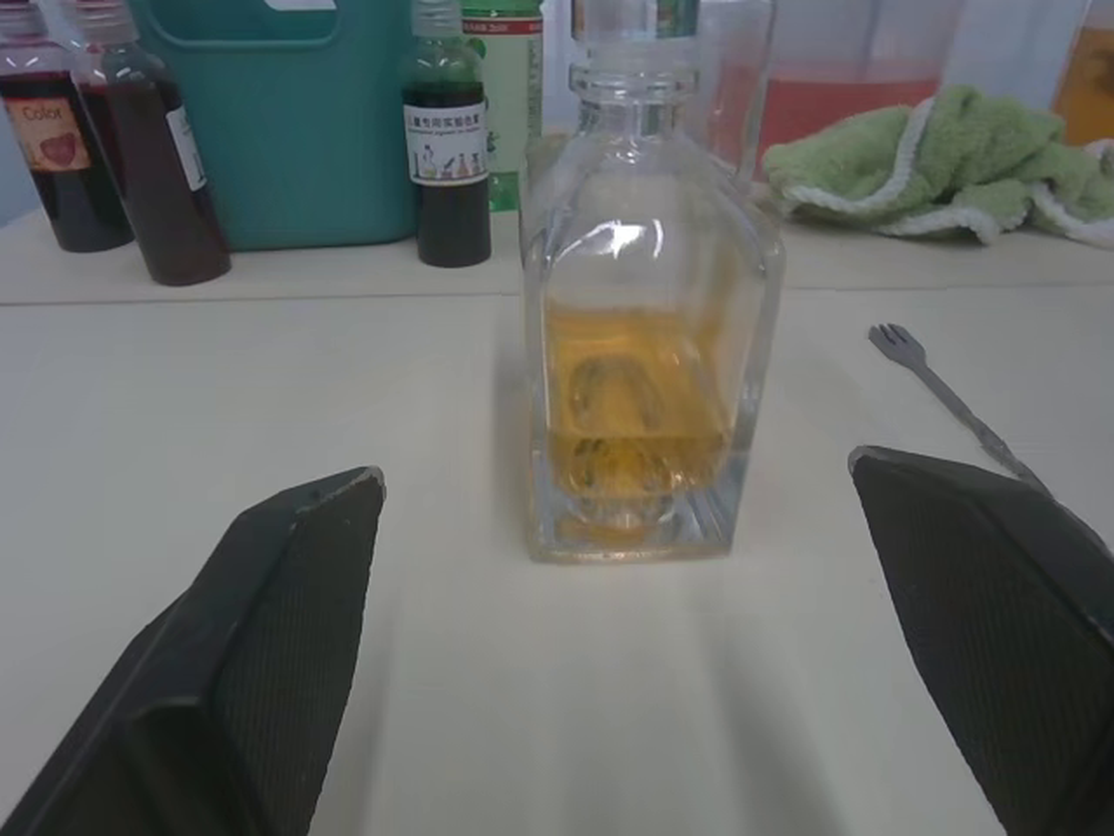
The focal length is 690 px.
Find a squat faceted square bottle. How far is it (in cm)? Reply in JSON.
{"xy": [651, 262], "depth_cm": 14.5}
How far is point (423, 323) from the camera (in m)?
0.291
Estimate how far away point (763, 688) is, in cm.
14.2
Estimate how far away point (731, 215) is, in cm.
14.6
